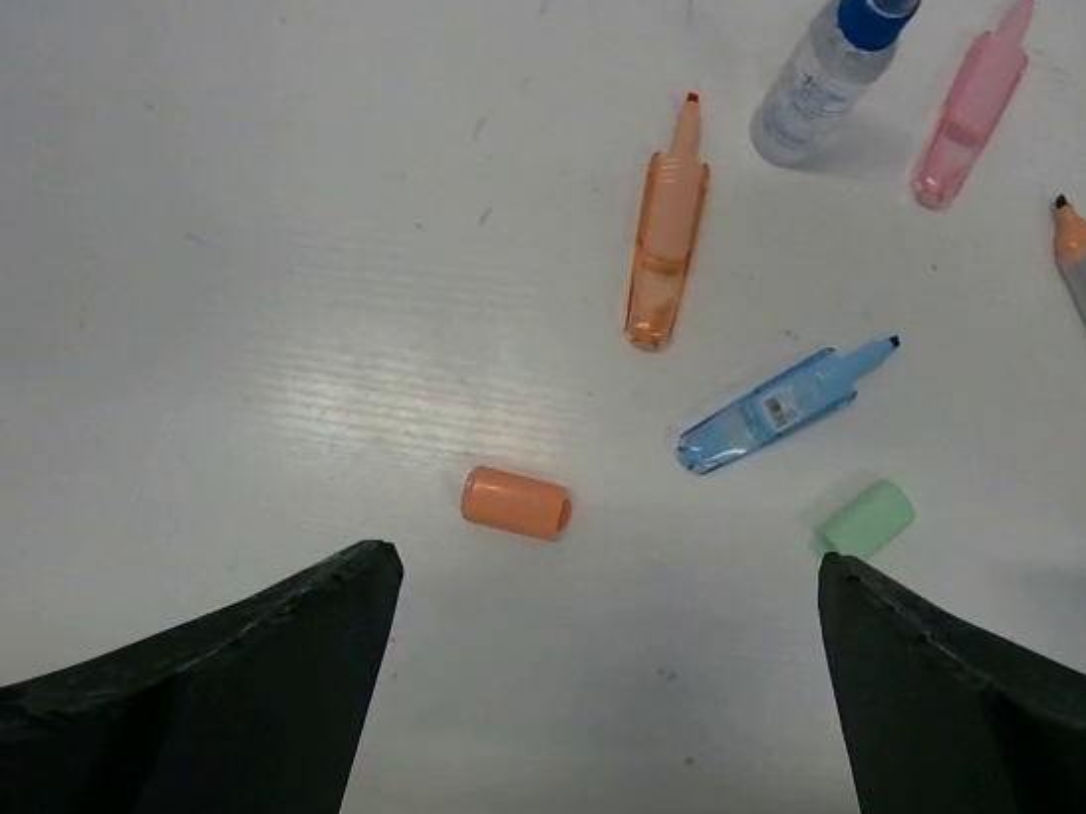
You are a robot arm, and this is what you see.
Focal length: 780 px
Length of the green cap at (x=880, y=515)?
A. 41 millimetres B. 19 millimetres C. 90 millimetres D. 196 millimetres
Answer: A. 41 millimetres
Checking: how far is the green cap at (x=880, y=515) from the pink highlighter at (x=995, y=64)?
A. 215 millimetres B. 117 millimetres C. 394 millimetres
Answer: A. 215 millimetres
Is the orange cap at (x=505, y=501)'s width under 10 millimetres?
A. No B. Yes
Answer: A. No
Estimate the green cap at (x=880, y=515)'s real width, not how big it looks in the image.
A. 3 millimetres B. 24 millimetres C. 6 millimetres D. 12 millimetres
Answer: B. 24 millimetres
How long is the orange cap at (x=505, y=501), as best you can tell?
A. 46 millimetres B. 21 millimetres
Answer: A. 46 millimetres
